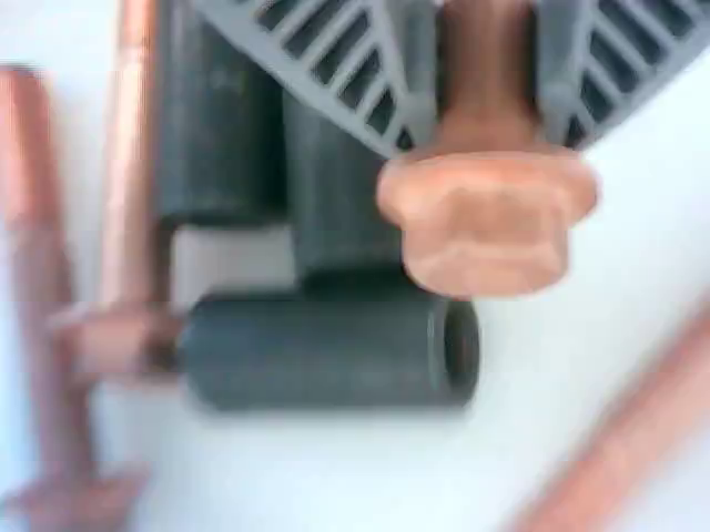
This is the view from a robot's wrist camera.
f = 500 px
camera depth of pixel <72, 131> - 14 cm.
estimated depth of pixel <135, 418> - 14 cm.
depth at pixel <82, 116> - 14 cm.
